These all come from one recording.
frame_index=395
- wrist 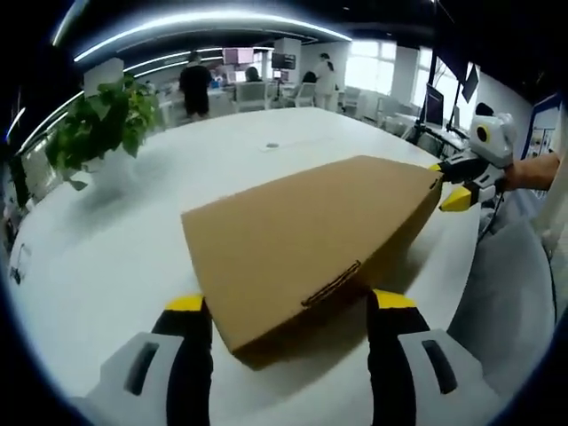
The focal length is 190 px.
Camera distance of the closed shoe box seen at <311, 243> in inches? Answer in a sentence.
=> The distance between the camera and the closed shoe box seen at <311, 243> comes out to 4.3 inches.
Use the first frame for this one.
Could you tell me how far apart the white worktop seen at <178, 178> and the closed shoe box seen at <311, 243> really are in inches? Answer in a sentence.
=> The Euclidean distance from the white worktop seen at <178, 178> to the closed shoe box seen at <311, 243> measures 16.3 inches.
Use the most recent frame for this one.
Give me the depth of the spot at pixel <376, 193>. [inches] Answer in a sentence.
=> Seen from the camera, the spot at pixel <376, 193> lies at a depth of 6.1 inches.
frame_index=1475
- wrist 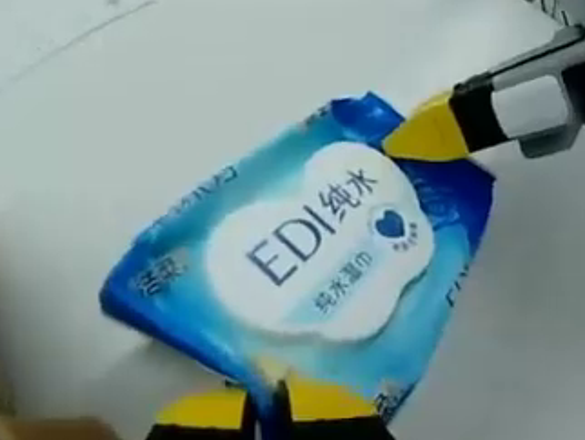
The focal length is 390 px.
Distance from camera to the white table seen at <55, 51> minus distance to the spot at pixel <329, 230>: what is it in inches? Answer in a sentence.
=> In this image, the white table seen at <55, 51> is behind the spot at pixel <329, 230> by roughly 4.1 inches.
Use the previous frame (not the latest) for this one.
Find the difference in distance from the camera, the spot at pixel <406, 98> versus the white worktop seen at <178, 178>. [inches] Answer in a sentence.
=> Seen from the camera, the spot at pixel <406, 98> lies further off than the white worktop seen at <178, 178> by about 118.7 inches.
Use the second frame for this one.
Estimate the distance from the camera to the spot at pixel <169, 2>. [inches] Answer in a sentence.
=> The distance from the camera to the spot at pixel <169, 2> is 12.1 inches.
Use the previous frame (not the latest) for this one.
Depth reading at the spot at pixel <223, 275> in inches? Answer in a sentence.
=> The distance from the camera to the spot at pixel <223, 275> is 3.8 inches.
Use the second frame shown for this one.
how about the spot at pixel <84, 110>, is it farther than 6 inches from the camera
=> yes
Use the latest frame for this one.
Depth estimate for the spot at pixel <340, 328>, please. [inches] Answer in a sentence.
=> The camera is separated from the spot at pixel <340, 328> by 5.3 inches.
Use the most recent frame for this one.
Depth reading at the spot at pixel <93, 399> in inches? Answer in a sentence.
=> The estimated depth of the spot at pixel <93, 399> from the camera is 5.7 inches.
